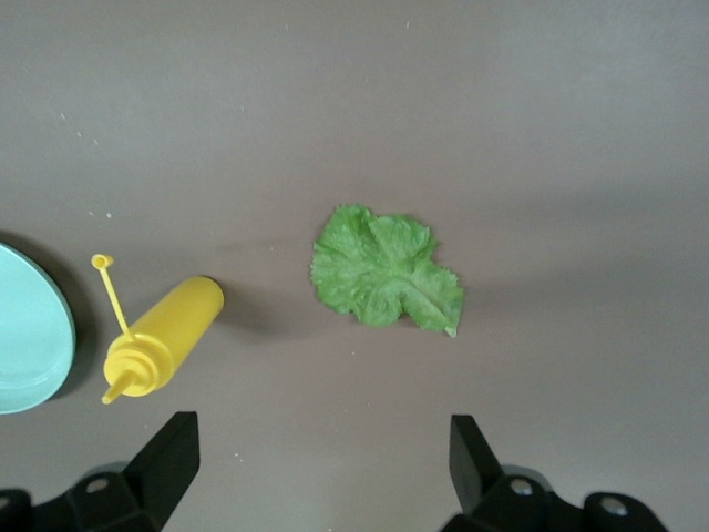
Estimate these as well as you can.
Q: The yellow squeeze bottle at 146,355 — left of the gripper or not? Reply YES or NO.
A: YES
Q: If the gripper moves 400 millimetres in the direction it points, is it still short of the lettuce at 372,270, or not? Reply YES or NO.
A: NO
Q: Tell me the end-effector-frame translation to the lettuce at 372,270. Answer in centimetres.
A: Right: 2.8 centimetres; up: 2.7 centimetres; forward: 25.4 centimetres
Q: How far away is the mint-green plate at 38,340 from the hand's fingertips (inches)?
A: Approximately 17.2 inches
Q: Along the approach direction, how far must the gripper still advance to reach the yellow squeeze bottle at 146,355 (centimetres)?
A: Approximately 12.7 centimetres
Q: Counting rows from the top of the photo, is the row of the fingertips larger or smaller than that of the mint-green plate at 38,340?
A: Larger
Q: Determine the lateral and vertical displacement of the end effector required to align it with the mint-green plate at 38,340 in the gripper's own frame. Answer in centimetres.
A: Left: 32.6 centimetres; down: 5.1 centimetres
